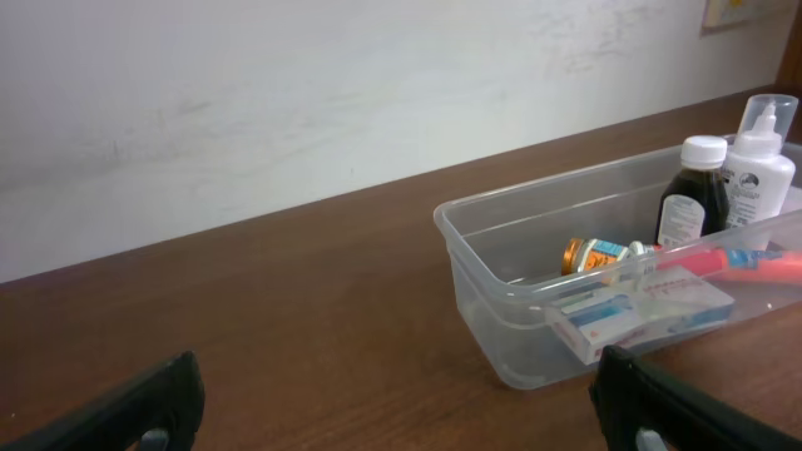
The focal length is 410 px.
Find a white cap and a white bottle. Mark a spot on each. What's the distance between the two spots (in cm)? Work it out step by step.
White cap: at (703, 154), depth ≈ 33.7 cm
White bottle: at (758, 171), depth ≈ 32.9 cm
Difference across the image ≈ 4.2 cm
Depth difference = 33.7 - 32.9 = 0.8 cm
Total distance = sqrt(difference across the image^2 + depth difference^2) = sqrt(4.2^2 + 0.8^2) = 4.3 cm
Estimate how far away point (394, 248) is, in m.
0.486
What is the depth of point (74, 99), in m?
0.483
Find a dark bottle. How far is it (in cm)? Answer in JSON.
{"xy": [694, 204], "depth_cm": 35.2}
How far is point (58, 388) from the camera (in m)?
0.355
